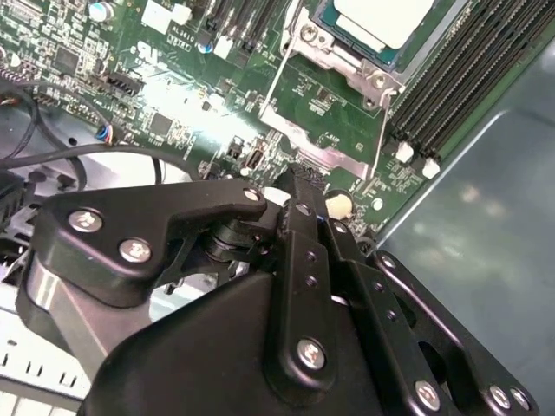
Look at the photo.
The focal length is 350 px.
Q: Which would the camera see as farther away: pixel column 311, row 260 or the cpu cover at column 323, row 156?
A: the cpu cover at column 323, row 156
